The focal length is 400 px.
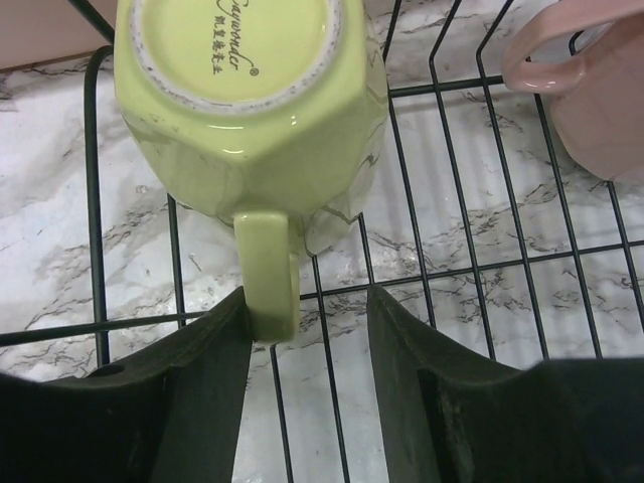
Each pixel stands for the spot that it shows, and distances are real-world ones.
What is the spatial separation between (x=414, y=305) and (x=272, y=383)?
0.086 m

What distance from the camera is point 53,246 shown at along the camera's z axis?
0.707ft

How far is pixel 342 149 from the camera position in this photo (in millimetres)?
99

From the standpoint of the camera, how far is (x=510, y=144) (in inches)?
9.02

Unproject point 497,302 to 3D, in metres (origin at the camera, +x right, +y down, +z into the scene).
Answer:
(0.095, 0.032, 0.215)

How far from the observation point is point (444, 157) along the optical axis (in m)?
0.227

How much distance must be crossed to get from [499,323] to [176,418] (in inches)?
7.39

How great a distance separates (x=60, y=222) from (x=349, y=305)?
0.546 feet

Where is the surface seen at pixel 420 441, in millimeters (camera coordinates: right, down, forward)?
(16, 34, 67)

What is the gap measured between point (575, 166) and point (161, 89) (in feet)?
0.760

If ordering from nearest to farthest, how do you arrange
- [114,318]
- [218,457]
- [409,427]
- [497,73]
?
[409,427], [218,457], [114,318], [497,73]

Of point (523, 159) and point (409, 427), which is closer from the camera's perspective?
point (409, 427)

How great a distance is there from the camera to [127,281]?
213 mm

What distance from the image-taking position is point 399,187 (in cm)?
22.4

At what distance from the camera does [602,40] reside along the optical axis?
16.6 cm

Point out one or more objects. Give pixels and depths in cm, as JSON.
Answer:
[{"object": "mug", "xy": [253, 112], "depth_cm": 8.4}]

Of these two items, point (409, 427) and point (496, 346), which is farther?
point (496, 346)

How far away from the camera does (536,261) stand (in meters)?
0.219
